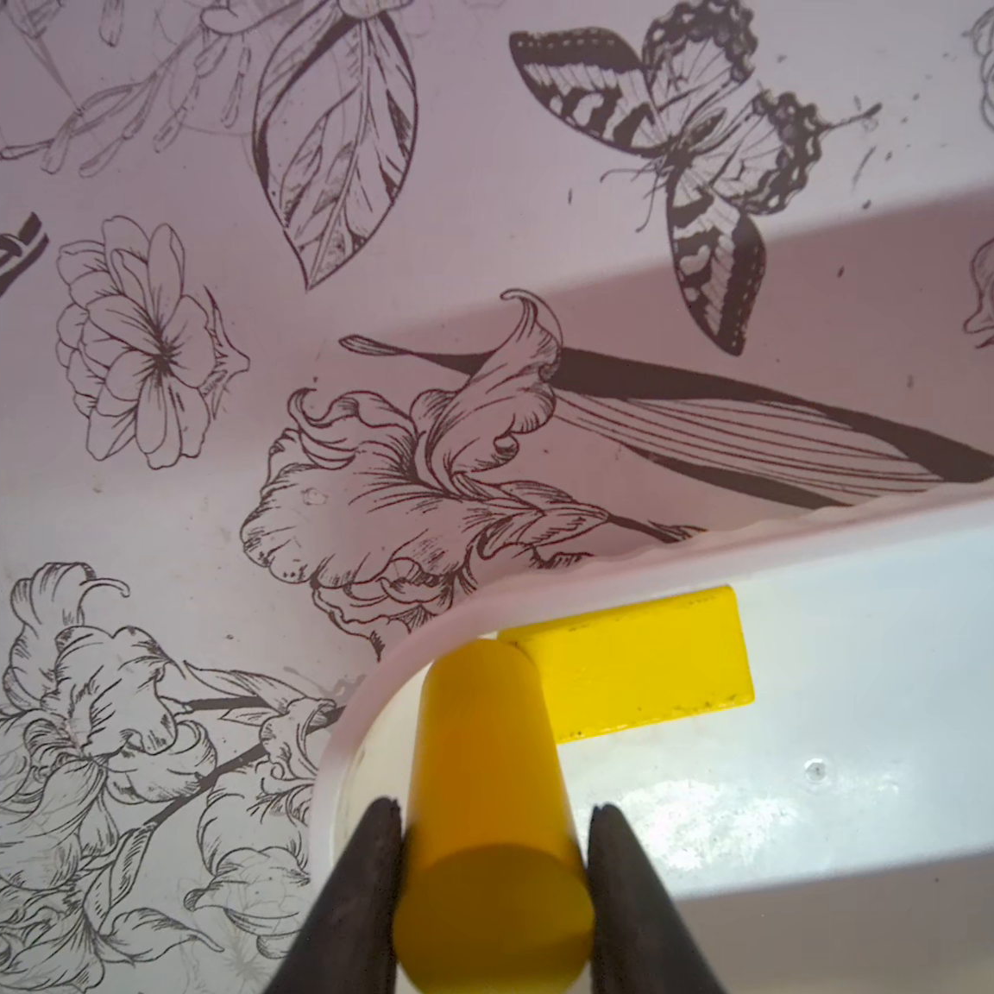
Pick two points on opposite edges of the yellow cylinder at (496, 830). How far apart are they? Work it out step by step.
True span ≈ 2.4 cm
Opposite edges: (408, 820), (575, 840)
Span in pixels = √((575 − 408)² + (840 − 820)²) = 168 px
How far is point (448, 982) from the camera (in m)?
0.076
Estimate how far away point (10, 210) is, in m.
0.165
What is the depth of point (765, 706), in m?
0.168
